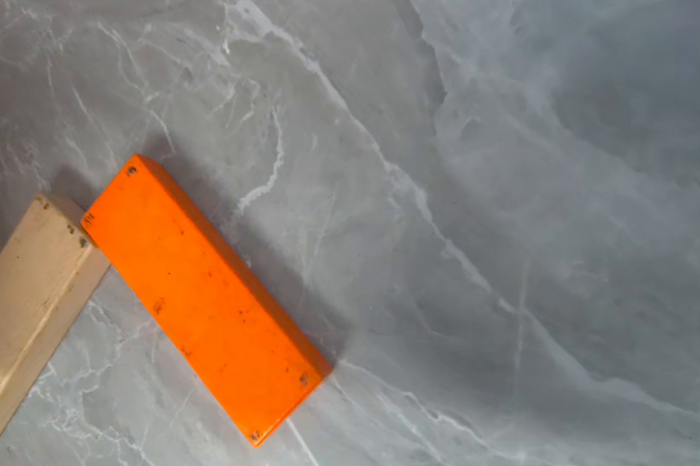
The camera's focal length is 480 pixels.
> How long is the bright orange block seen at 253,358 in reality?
Roughly 9.0 cm at its longest.
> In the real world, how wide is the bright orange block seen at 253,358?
That'd be about 3.2 cm.
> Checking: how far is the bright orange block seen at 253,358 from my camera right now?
14.0 cm or so.
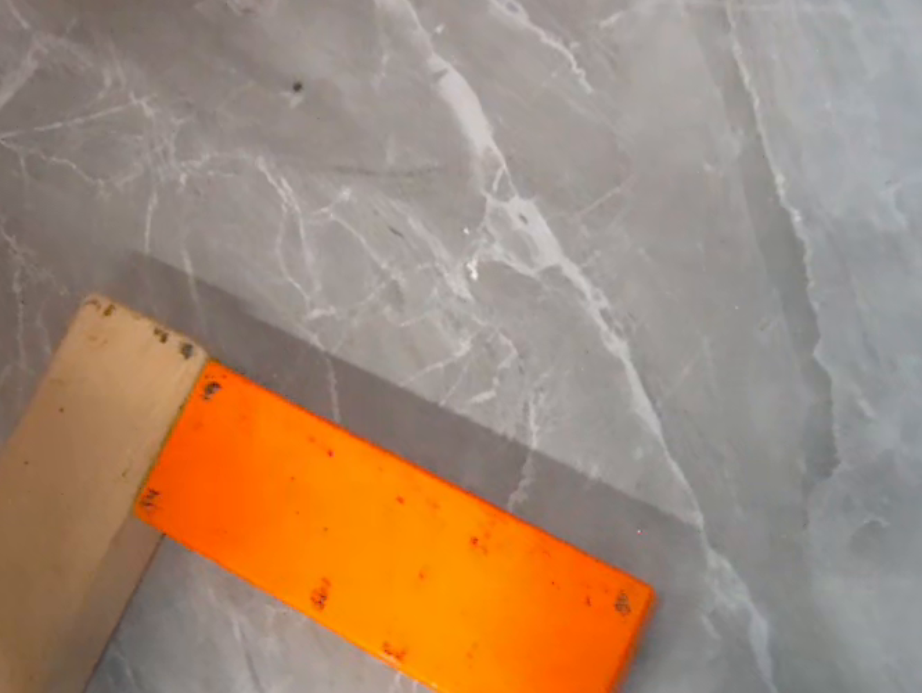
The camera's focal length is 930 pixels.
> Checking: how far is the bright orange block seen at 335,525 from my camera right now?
15.7 cm or so.
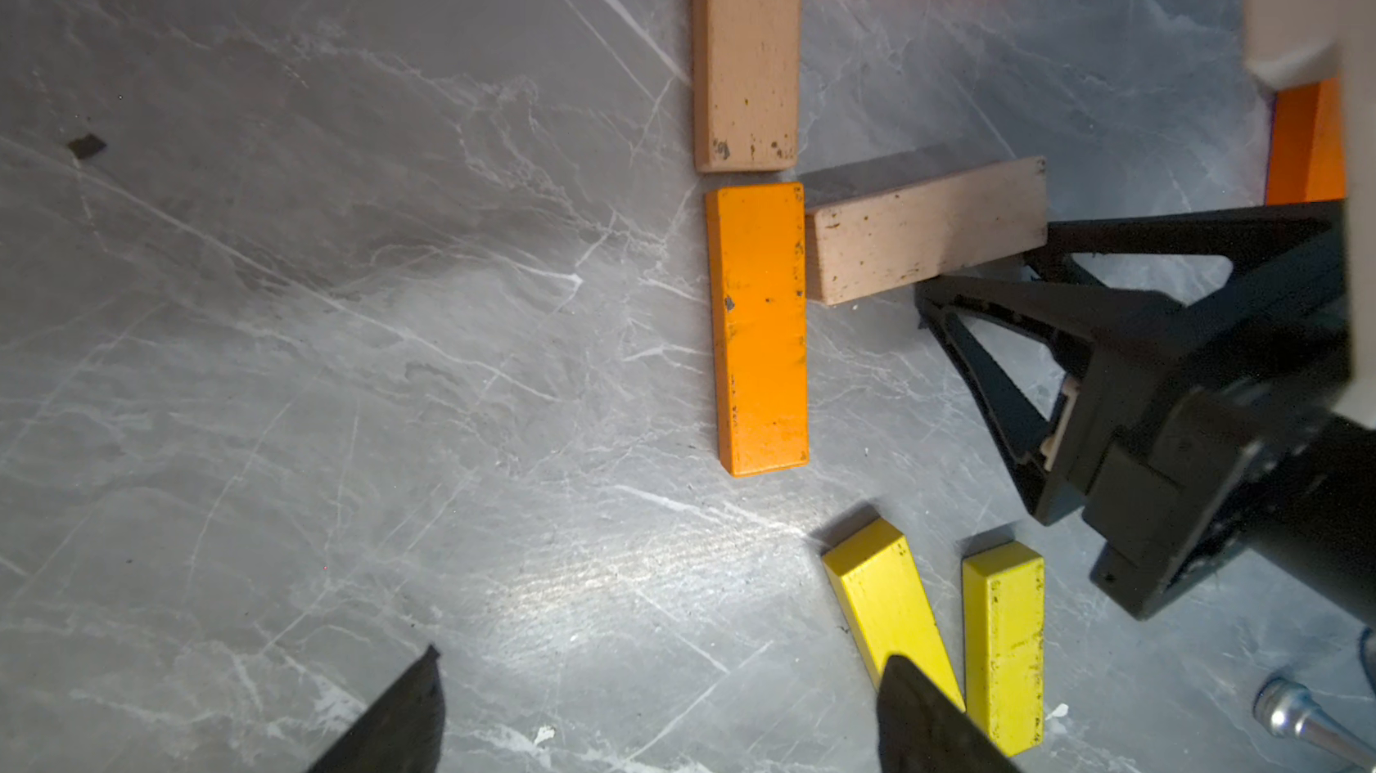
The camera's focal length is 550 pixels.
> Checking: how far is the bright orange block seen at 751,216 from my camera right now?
16.7 cm or so.
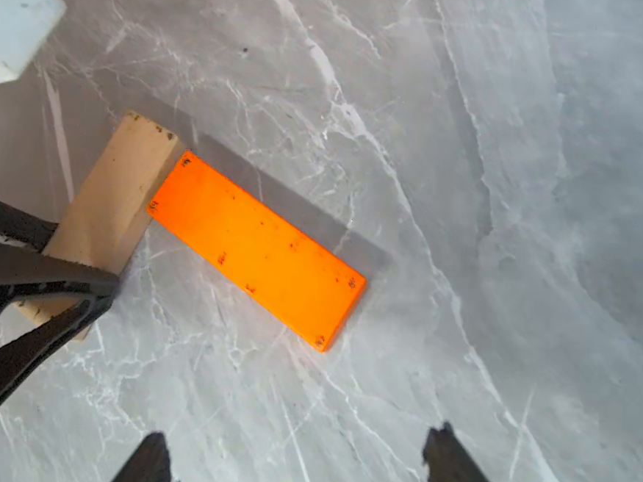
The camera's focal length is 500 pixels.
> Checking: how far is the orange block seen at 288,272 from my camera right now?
18.1 cm or so.
